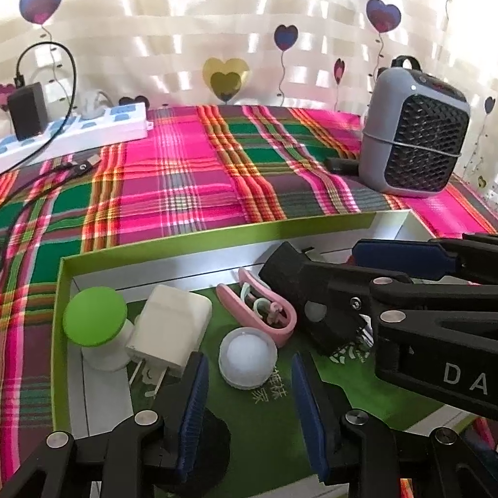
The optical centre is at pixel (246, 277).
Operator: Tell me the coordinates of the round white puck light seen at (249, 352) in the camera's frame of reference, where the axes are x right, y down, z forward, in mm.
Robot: (1, 33, 137)
